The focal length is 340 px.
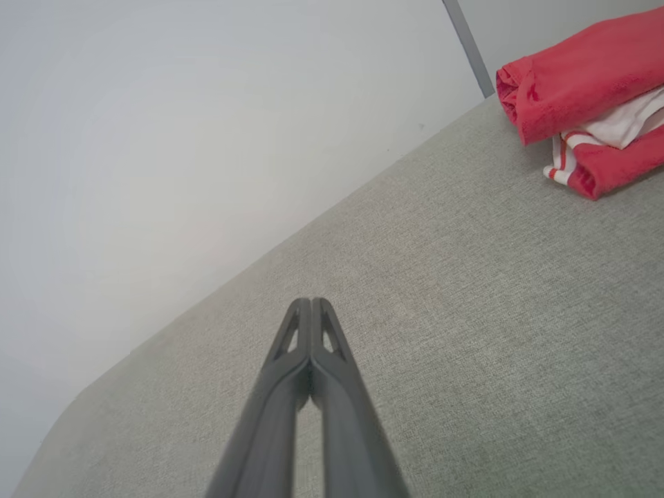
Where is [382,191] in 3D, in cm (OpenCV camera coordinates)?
(5.4, -6.2, 37.6)

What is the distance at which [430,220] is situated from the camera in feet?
0.937

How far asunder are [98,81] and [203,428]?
1.572ft

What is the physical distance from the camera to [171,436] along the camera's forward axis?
0.970 ft

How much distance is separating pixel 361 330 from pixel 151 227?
0.444 meters

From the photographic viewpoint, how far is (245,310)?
0.367 meters

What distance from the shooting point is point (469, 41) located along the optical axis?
521 millimetres

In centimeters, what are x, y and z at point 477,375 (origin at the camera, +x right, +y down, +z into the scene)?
(7.5, 6.6, 18.3)

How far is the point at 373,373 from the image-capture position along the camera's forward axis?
21.6cm

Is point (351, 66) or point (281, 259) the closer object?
point (281, 259)

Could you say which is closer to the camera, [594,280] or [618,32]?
[594,280]

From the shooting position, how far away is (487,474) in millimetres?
154

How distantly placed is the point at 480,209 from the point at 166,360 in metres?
0.386

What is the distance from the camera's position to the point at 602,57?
0.232m

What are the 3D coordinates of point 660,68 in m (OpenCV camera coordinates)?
(0.180, -0.099, 0.191)

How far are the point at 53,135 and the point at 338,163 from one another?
1.412 ft

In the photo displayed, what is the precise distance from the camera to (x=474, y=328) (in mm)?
201

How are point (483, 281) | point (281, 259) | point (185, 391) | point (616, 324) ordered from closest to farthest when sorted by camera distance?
1. point (616, 324)
2. point (483, 281)
3. point (185, 391)
4. point (281, 259)

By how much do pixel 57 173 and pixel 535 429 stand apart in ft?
2.089

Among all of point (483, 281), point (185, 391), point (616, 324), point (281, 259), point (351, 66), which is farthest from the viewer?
point (351, 66)

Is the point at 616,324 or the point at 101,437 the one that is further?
the point at 101,437

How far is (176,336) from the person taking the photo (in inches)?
17.54

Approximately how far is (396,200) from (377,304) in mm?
126
